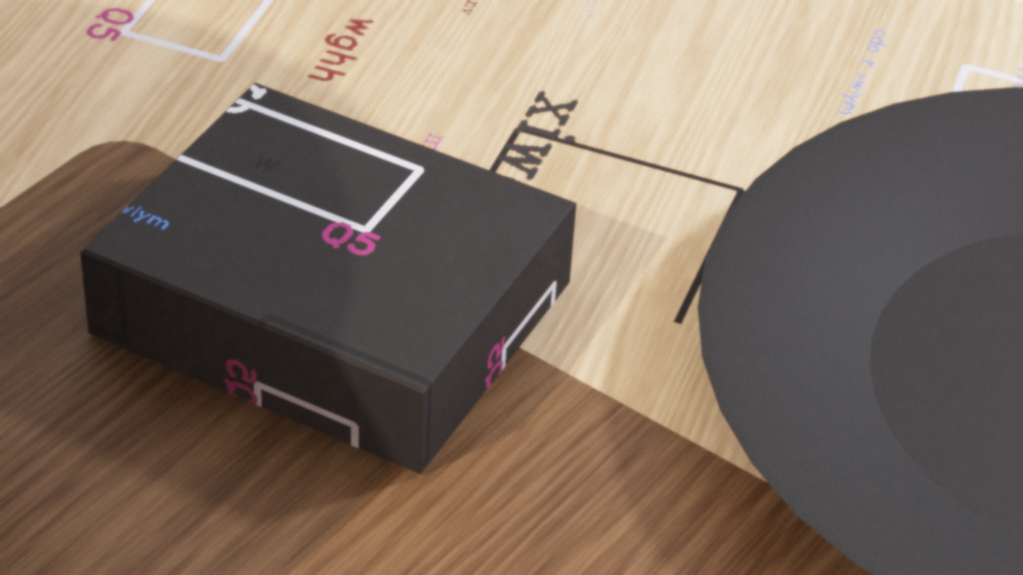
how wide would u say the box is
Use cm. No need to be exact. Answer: 9
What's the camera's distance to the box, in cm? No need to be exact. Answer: 53
